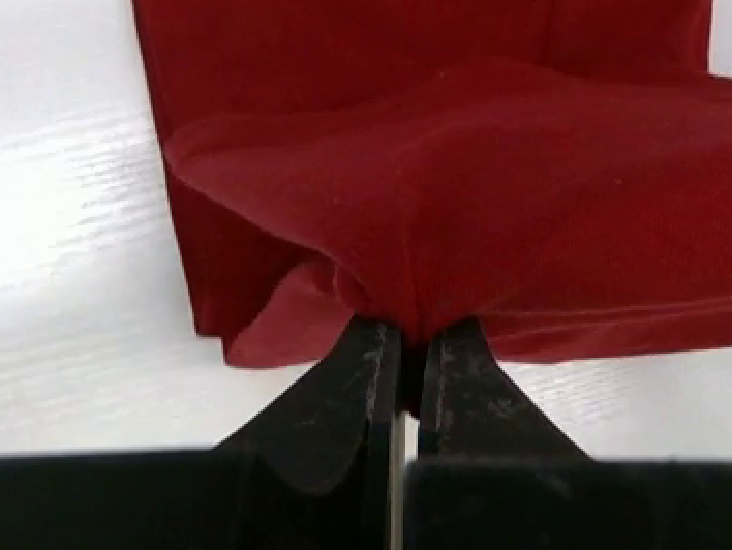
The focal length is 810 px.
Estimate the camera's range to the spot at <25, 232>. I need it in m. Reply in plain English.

The camera is 0.321 meters from the spot at <25, 232>.

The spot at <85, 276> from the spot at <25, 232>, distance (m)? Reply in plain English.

I'd say 0.027 meters.

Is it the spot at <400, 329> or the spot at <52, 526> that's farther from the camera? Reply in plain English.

The spot at <400, 329> is farther.

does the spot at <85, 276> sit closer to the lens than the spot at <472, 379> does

no

